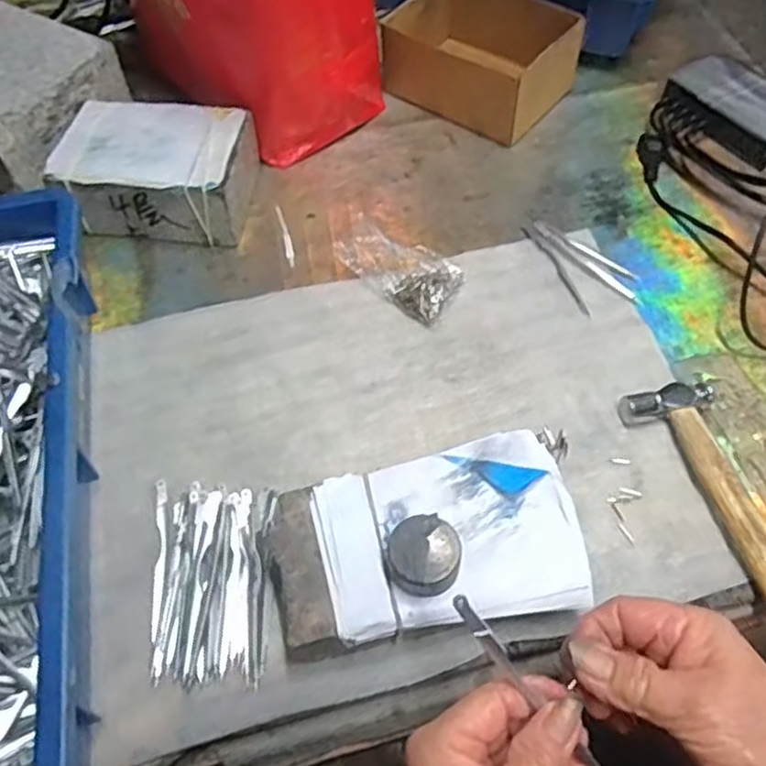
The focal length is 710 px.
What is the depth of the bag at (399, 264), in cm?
54.8
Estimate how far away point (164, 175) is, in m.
0.564
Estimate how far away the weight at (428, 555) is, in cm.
37.6
